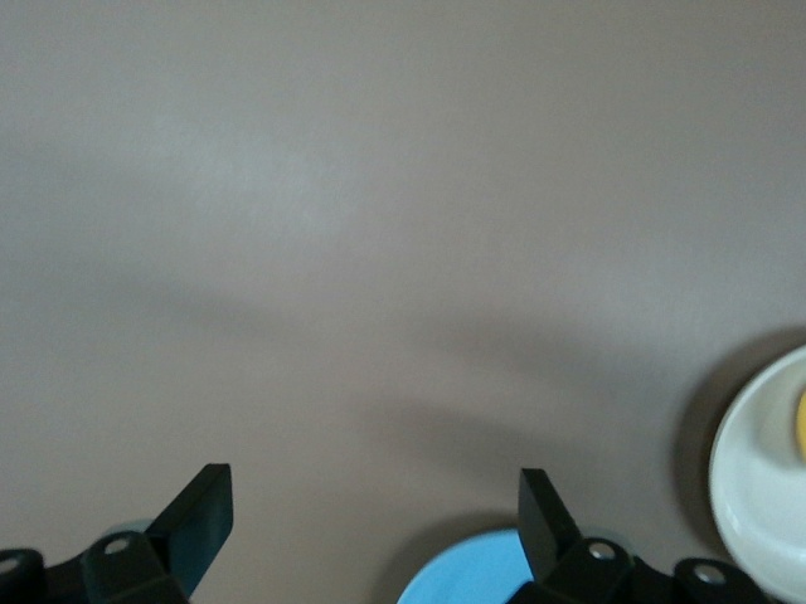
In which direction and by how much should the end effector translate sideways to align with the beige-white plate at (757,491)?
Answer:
Right: 269 millimeters.
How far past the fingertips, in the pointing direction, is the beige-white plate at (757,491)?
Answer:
186 millimeters.
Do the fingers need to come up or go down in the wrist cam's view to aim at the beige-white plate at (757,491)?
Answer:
Down.
